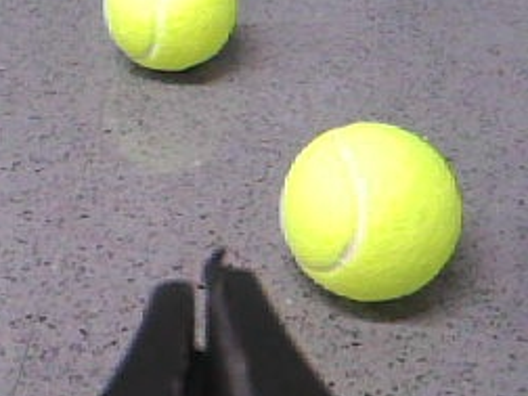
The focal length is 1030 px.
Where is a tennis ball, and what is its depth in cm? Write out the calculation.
Location: (369, 208)
Edge pixels: (281, 211), (459, 211)
Apparent span = 459 - 281 = 178 px
Real span ≈ 6.5 cm
Depth = focal length · real span / apparent span = 1030 · 6.5 / 178 = 37.6 cm
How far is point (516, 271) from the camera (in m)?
0.416
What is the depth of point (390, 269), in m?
0.369
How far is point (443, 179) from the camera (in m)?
0.382
